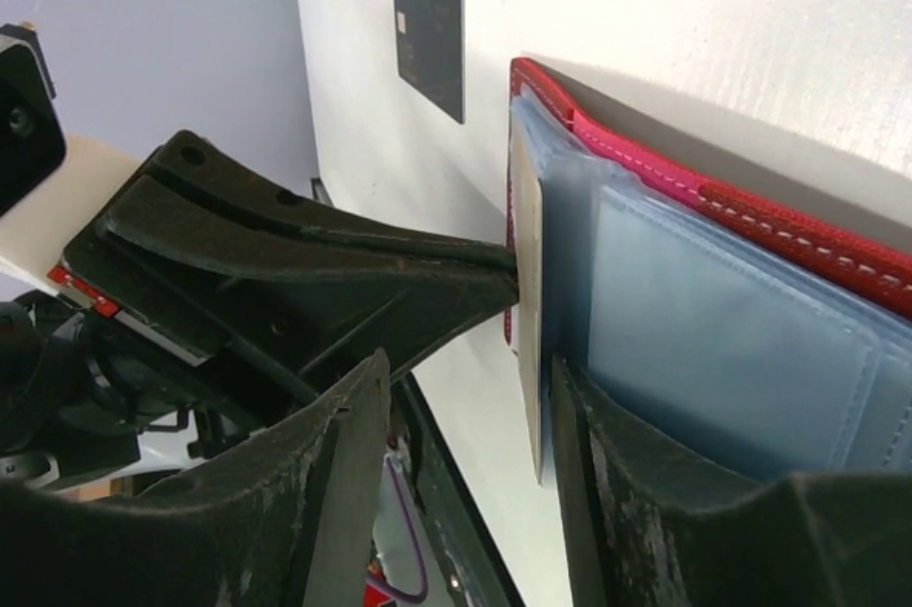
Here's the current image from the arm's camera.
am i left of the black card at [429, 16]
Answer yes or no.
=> No
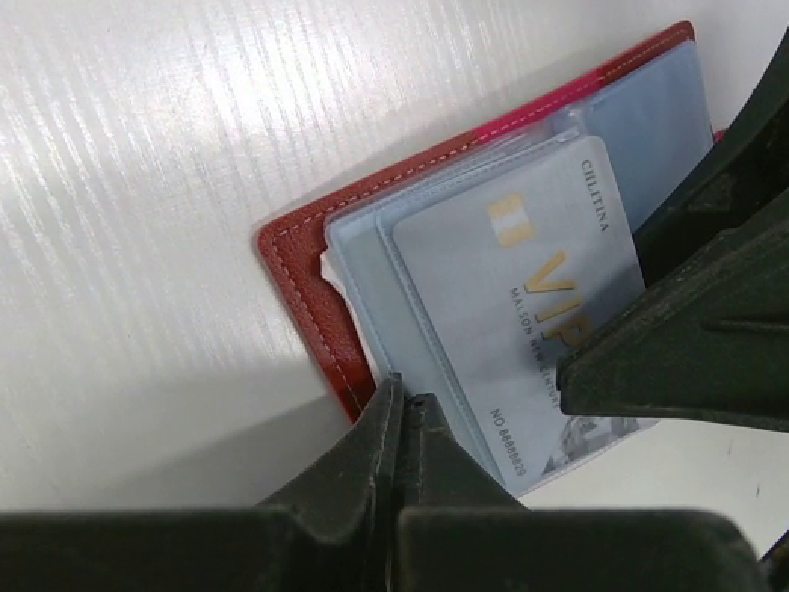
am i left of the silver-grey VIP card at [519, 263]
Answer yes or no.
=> Yes
